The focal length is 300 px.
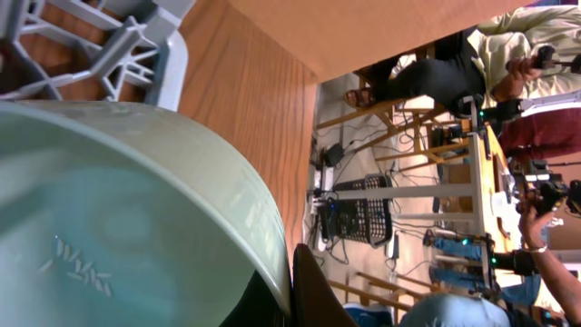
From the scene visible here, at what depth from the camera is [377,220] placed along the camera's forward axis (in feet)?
6.42

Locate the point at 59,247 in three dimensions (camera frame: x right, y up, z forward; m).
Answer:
(-0.090, -0.034, 0.115)

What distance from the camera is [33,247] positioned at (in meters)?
0.11

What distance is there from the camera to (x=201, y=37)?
0.32 m

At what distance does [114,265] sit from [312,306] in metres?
0.10

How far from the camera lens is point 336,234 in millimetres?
1889

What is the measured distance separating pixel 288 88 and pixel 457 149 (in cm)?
245.9

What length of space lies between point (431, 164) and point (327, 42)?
340.6cm

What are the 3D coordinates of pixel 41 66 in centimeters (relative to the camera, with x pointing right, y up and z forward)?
(-17.4, 6.7, 20.6)

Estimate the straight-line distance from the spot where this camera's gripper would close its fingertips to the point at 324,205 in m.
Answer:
1.80

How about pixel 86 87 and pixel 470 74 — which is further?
pixel 470 74

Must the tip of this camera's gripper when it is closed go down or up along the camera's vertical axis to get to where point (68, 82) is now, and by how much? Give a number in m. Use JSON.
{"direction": "up", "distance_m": 0.092}

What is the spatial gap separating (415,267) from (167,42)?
3.21 metres

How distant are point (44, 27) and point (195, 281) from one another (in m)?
0.21

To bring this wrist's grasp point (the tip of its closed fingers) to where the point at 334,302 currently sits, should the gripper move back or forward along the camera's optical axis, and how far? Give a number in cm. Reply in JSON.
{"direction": "back", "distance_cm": 3.0}

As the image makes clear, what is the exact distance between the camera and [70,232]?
0.12 meters

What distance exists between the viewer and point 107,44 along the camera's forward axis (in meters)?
0.20

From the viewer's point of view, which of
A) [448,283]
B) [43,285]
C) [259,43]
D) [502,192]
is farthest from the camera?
[448,283]

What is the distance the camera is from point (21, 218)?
0.10m

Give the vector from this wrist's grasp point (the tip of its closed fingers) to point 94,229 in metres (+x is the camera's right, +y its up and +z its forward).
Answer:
(-0.079, 0.007, 0.025)

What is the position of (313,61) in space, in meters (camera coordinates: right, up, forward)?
(0.039, 0.153, 0.447)

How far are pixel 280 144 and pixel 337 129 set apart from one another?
1709 mm

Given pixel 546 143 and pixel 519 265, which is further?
pixel 546 143

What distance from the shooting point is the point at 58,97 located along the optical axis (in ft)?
0.66

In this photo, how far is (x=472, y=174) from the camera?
4.309 feet

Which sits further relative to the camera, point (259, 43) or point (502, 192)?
point (502, 192)

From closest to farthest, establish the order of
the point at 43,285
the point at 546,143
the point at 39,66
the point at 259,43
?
the point at 43,285 → the point at 39,66 → the point at 259,43 → the point at 546,143
